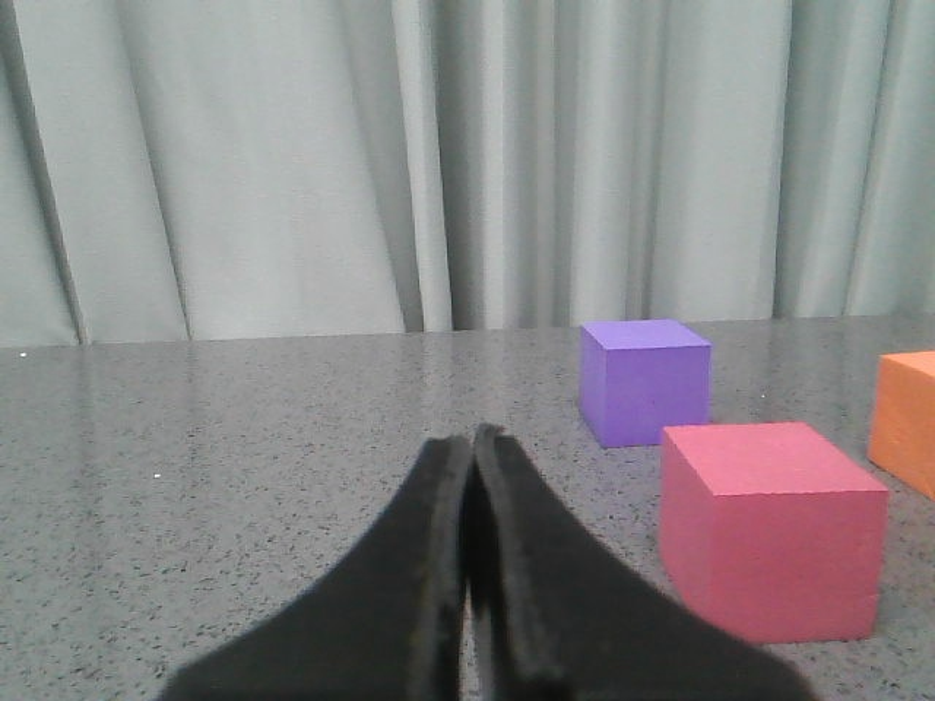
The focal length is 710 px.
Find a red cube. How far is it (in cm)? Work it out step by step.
Position in the image: (770, 530)
Opposite edges: (659, 533), (886, 533)
Size in pixels = 886 - 659 = 227 px
Real size: about 8.4 cm
Distance from the camera = focal length * real size / size in pixels = 710 * 8.4 / 227 = 26.3 cm
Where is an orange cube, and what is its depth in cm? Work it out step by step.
Position in the image: (909, 421)
Opposite edges: (901, 354), (901, 479)
Size in pixels = 479 - 354 = 125 px
Real size: about 6.5 cm
Distance from the camera = focal length * real size / size in pixels = 710 * 6.5 / 125 = 36.9 cm
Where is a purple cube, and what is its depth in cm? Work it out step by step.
Position in the image: (643, 380)
Opposite edges: (580, 384), (710, 384)
Size in pixels = 710 - 580 = 130 px
Real size: about 7.8 cm
Distance from the camera = focal length * real size / size in pixels = 710 * 7.8 / 130 = 42.6 cm
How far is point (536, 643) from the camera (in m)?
0.06
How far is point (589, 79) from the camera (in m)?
0.64
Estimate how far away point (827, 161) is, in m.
0.65
